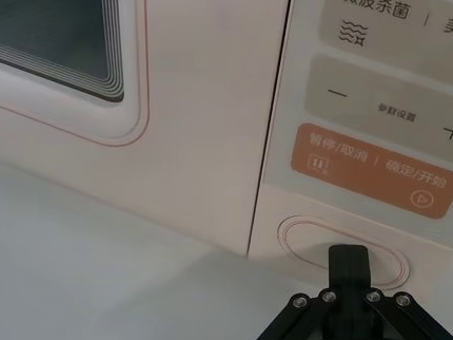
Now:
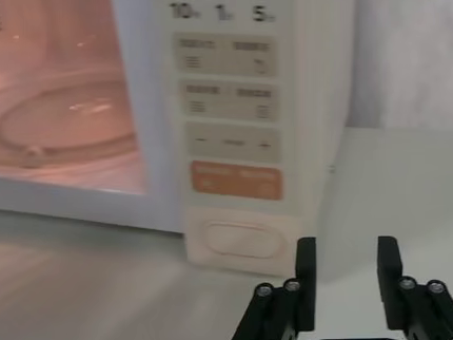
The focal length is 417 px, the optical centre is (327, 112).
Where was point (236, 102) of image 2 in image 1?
[435, 44]
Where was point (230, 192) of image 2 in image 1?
[355, 187]
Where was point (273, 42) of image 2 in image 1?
out of view
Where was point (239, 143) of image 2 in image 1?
[407, 116]
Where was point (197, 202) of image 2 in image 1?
[292, 185]
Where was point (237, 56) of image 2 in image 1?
out of view
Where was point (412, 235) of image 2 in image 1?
out of view
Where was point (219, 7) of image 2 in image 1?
out of view
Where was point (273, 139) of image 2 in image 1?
out of view
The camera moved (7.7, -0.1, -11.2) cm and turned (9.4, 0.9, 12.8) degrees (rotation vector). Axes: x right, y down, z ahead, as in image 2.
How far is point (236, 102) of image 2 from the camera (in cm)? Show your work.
Same point in image 1: (435, 44)
Lens distortion: small
Corrected for the turn = (435, 44) rotated by (-9.4, -0.9, -12.8) degrees = (416, 92)
Disparity in x = 416 - 236 = 180 px
Pixels from centre = 416 - 327 = 89 px
Depth = (focal length · move right - pixels from centre · move ahead) / disparity = (417 · 7.7 - 89 · (-11.2)) / 180 = (3210.9 - (-996.8)) / 180 = 4207.7 / 180 = 23.4 cm
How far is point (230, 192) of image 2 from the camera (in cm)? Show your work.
Same point in image 1: (355, 187)
Lens distortion: small
Corrected for the turn = (355, 187) rotated by (-9.4, -0.9, -12.8) degrees = (374, 252)
Disparity in x = 374 - 230 = 144 px
Pixels from centre = 374 - 327 = 47 px
Depth = (focal length · move right - pixels from centre · move ahead) / disparity = (417 · 7.7 - 47 · (-11.2)) / 144 = (3210.9 - (-526.4)) / 144 = 3737.3 / 144 = 26.0 cm
